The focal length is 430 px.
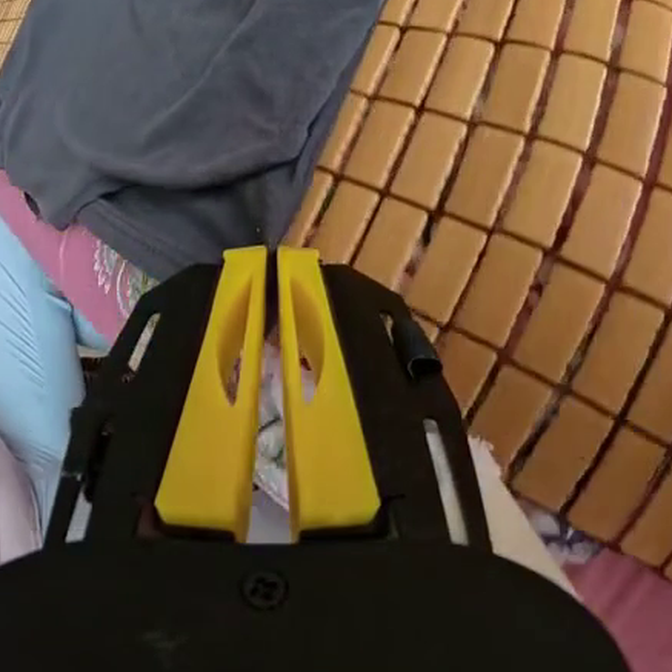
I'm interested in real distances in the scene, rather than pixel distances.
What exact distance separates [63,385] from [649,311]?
1.835ft

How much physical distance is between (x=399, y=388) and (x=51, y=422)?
1.679 ft

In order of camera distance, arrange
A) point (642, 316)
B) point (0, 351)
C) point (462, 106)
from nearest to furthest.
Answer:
1. point (642, 316)
2. point (462, 106)
3. point (0, 351)

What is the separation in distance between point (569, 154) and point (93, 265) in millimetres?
272

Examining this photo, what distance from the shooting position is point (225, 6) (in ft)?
0.623

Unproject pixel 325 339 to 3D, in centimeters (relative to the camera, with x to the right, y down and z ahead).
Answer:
(-0.2, 0.1, 8.9)

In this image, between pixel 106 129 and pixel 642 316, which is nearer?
pixel 642 316

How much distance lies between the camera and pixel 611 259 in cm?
12.7

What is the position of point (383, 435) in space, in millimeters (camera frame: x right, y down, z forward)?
(8, 17, 74)

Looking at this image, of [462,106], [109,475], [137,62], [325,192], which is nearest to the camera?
[109,475]

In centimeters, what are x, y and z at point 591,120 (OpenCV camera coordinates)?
(9.3, -7.0, 12.6)

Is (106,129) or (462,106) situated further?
(106,129)

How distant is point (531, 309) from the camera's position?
13.9cm

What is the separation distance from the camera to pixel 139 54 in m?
0.219

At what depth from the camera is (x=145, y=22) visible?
0.715 ft

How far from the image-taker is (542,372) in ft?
0.450

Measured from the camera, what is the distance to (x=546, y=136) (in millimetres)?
133

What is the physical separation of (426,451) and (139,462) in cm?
4.7

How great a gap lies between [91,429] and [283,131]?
0.152 m

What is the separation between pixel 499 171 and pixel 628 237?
50mm

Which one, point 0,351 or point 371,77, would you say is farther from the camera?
point 0,351

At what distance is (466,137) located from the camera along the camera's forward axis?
0.147 meters

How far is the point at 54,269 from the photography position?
28.6 cm
